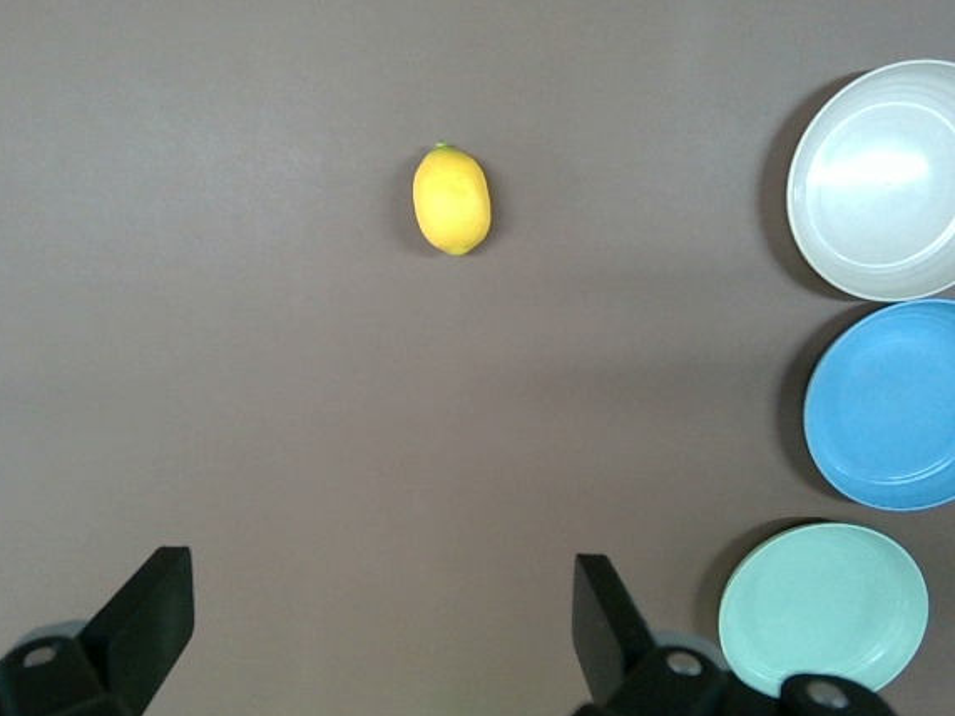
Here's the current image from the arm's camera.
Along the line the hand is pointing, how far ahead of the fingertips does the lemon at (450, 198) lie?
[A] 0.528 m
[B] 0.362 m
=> B
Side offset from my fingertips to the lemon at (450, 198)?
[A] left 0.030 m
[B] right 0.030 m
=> B
